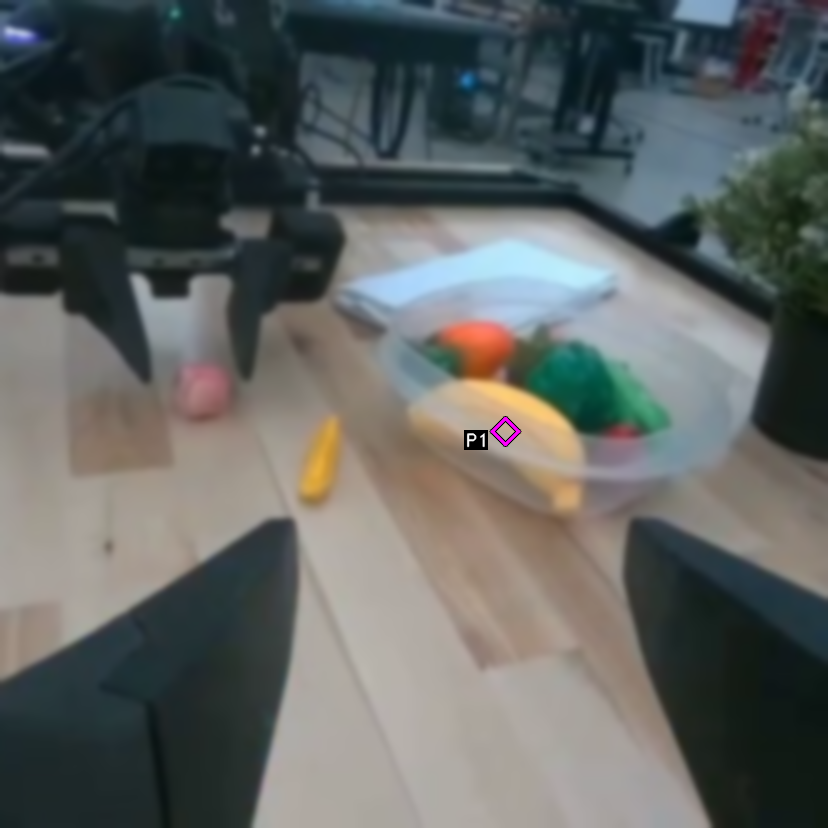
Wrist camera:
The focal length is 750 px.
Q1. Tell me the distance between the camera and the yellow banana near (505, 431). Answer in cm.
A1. 33.4cm

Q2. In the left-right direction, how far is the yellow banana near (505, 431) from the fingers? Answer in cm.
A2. 3.9cm to the right

